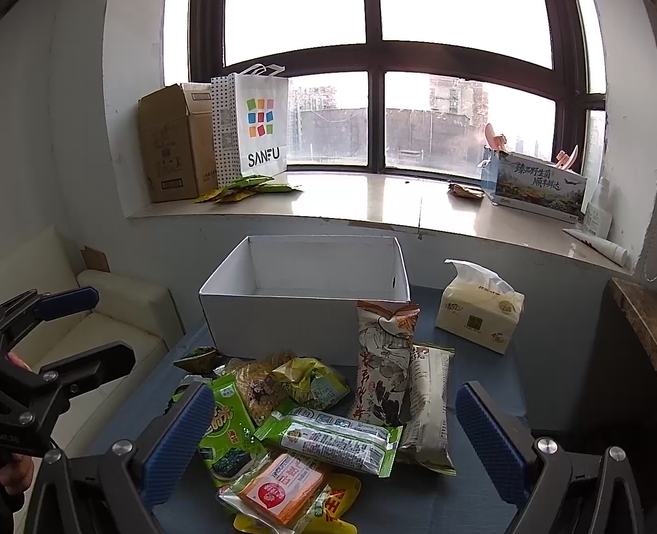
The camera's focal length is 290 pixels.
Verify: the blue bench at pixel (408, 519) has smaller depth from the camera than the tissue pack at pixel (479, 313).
Yes
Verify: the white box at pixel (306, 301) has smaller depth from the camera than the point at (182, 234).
Yes
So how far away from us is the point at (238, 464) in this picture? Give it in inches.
9.5 inches
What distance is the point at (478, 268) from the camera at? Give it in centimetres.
40.2 centimetres
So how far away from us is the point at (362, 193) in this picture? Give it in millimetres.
777 millimetres
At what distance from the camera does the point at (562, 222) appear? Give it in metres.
0.649 metres
